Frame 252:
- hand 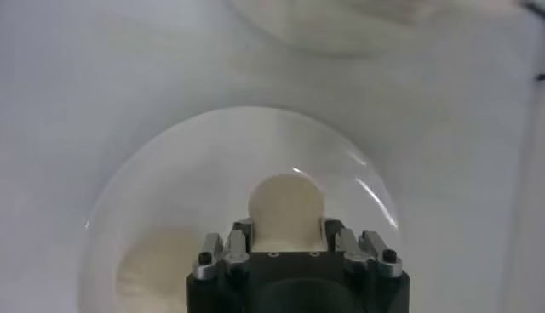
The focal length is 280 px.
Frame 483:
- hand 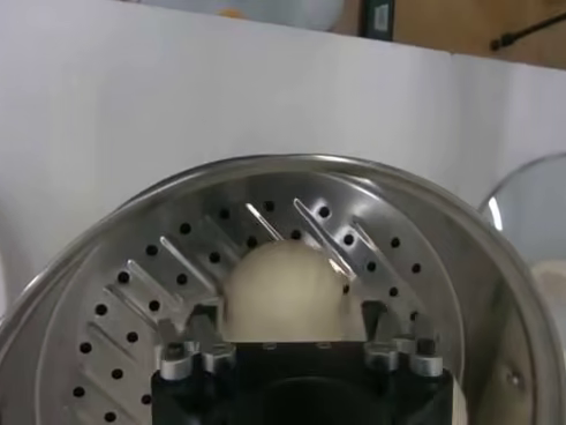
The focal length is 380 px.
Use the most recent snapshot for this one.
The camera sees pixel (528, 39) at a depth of 1.313m.
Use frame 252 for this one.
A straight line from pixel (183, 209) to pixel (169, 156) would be 0.052m long.
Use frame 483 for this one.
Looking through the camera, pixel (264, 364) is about 0.153m away.
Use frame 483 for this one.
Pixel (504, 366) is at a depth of 0.239m.
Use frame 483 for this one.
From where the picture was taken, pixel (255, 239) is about 0.236m away.
